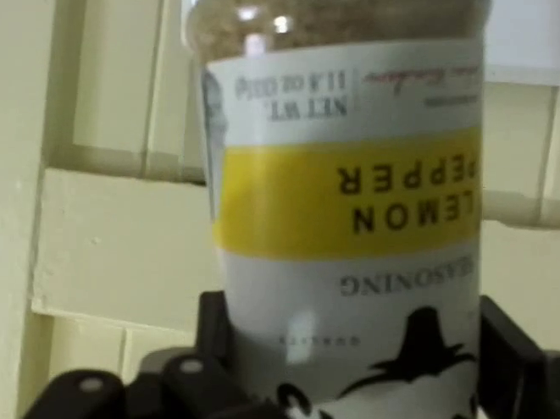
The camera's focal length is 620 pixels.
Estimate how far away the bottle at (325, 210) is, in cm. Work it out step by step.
Actual size ≈ 6.0 cm
Edges: (210, 207), (481, 216)
Apparent size = √((481 - 210)² + (216 - 207)²) = 271 px
Depth = focal length · actual size / apparent size = 620 · 6.0 / 271 = 13.7 cm
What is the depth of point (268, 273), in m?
0.14
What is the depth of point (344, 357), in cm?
13.3
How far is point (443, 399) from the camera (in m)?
0.14
